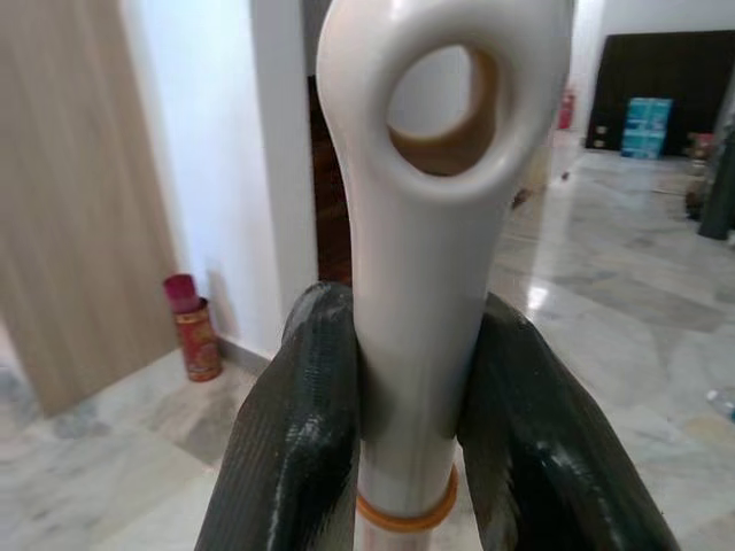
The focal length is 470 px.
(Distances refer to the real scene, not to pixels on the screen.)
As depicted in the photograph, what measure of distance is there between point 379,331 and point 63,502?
48.49 inches

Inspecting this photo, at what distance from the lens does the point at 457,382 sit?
0.249 feet

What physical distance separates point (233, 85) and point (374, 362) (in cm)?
104.5

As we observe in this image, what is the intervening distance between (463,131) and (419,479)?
0.064 m

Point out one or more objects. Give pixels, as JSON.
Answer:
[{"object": "cream broom handle", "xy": [442, 171]}]

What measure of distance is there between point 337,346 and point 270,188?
101.8 cm

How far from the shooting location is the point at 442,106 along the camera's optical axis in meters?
0.071

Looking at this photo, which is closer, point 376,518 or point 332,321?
point 332,321

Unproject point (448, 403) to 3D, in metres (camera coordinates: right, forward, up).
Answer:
(0.013, 0.078, -0.022)

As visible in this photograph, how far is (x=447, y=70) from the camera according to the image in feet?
0.232

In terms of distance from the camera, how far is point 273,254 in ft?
3.643

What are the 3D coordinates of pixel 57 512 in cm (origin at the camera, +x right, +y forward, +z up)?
(-65.3, 97.4, -49.9)

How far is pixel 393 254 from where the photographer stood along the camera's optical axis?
6.3 centimetres

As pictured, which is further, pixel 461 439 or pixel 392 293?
pixel 461 439

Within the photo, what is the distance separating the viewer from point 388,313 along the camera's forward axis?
0.067 metres

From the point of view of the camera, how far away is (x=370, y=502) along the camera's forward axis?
0.095 meters

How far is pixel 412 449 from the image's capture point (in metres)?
0.083

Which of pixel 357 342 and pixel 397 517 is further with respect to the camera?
pixel 397 517
